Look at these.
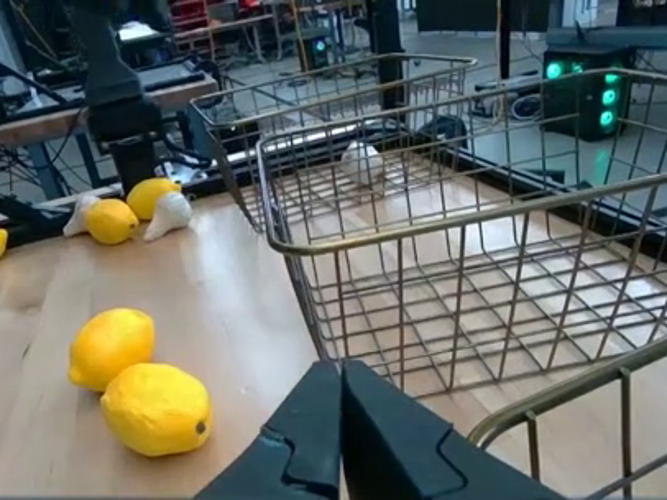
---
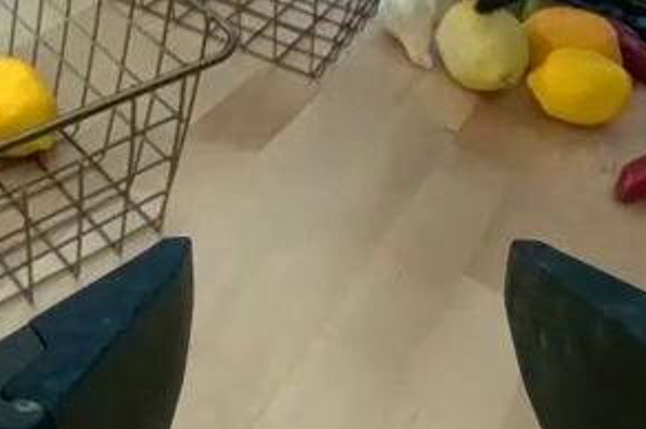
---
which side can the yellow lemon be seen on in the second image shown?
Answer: right
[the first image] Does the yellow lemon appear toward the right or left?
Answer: left
